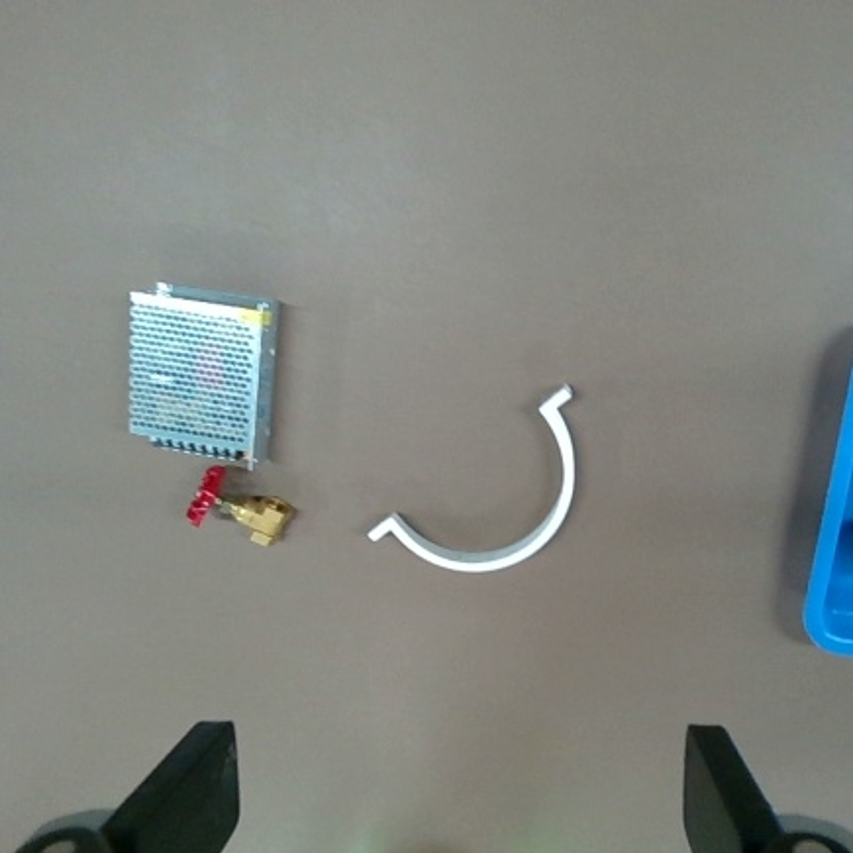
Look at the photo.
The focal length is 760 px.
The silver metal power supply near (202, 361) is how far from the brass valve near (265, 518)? Roughly 13.2 centimeters in a straight line.
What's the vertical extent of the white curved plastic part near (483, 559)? I'd say 2.6 centimeters.
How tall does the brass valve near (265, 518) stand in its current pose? It's 4.1 centimeters tall.
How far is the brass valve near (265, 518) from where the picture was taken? Its depth is about 61.5 centimeters.
